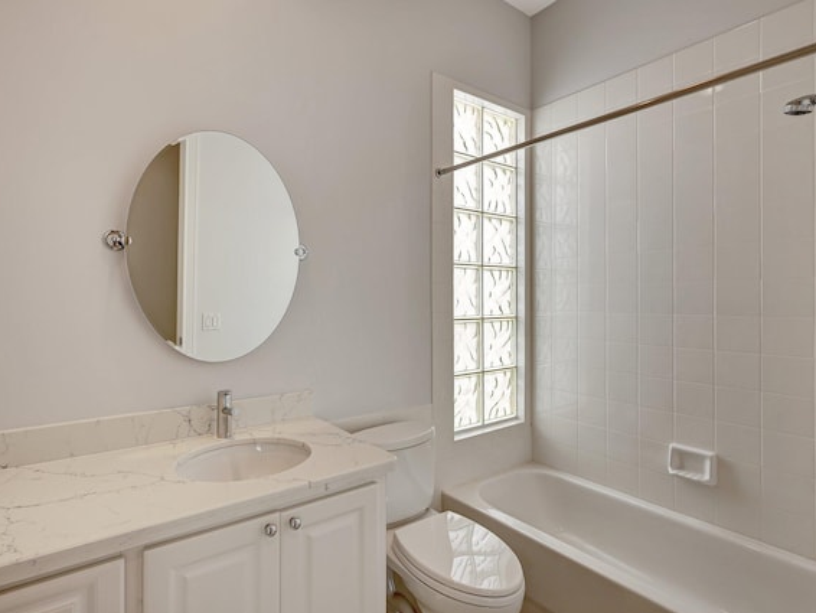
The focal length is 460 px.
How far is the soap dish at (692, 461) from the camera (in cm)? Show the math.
Opposite edges: (667, 458), (717, 470)
True size ≈ 20.6 cm
Apparent size = √((717 - 667)² + (470 - 458)²) = 51 px
Distance = focal length × true size / apparent size = 460 × 20.6 / 51 = 185.8 cm
